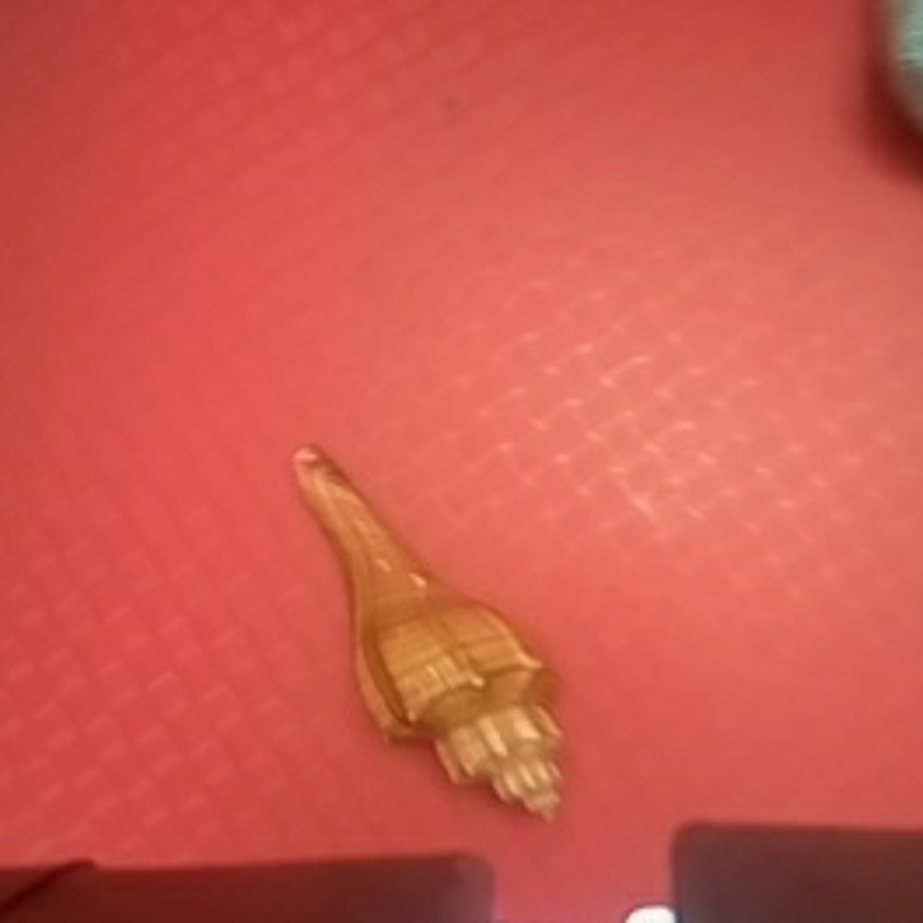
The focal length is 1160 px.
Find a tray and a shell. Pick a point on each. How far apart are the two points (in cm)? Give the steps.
Tray: at (267, 78), depth ≈ 24.9 cm
Shell: at (445, 673), depth ≈ 21.2 cm
Gap in the image plane ≈ 13.1 cm
Depth gap = 24.9 - 21.2 = 3.7 cm
Straight-line distance = √(gap in the image plane² + depth gap²) = √(13.1² + 3.7²) = 13.6 cm
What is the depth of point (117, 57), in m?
0.250
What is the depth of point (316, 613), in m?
0.242
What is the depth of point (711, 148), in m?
0.246
